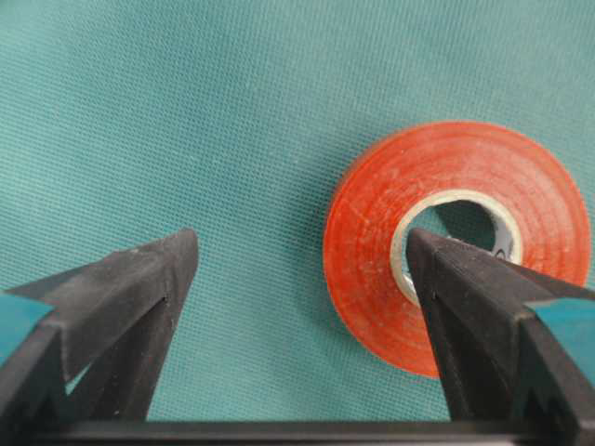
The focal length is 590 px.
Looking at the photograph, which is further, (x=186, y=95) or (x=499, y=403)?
(x=186, y=95)

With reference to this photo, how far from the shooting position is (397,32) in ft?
0.584

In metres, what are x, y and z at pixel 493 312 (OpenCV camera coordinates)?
(0.035, 0.016, 0.103)

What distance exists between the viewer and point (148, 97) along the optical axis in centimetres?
18.4

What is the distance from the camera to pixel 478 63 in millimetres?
178

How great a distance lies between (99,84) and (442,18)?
107mm

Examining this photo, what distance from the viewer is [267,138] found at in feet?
0.604

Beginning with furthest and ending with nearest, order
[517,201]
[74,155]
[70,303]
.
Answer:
1. [74,155]
2. [517,201]
3. [70,303]

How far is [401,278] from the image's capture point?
168mm

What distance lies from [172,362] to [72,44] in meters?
0.107

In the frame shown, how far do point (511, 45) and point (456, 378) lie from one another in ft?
0.344

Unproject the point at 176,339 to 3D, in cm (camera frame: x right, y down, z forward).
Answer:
(-3.9, 3.9, 19.5)

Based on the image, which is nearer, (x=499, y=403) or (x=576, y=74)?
(x=499, y=403)

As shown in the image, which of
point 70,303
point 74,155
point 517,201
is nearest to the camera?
point 70,303

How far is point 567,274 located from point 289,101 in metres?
0.096

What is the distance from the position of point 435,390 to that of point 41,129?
153 millimetres

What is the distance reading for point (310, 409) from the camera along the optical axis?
196 millimetres

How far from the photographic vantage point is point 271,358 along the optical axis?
0.194 m

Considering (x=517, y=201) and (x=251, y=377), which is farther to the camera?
(x=251, y=377)

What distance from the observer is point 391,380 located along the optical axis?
0.194m

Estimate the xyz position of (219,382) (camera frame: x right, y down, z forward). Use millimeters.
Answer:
(-24, 53, 196)

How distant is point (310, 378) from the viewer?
19.5 centimetres
